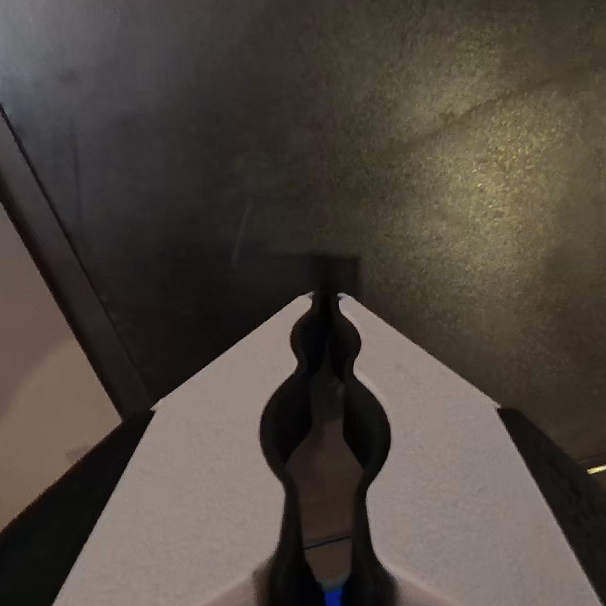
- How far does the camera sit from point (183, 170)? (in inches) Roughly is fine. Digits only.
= 6
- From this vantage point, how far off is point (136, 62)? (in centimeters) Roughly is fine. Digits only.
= 13
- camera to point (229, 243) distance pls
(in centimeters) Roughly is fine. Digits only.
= 15
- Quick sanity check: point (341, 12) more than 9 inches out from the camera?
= no
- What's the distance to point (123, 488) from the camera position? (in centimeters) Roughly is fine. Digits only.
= 8
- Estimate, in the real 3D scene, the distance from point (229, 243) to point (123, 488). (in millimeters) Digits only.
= 79
